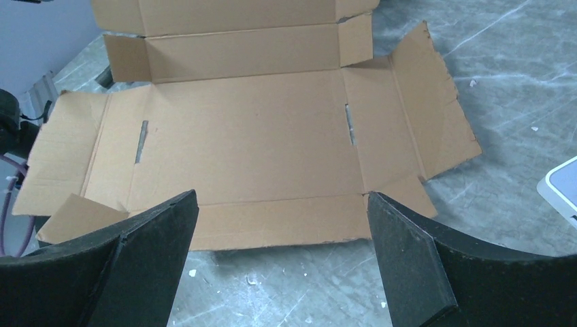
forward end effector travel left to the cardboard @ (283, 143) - 172 millimeters
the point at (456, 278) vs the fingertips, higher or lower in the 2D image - lower
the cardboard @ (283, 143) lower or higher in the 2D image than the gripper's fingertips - higher
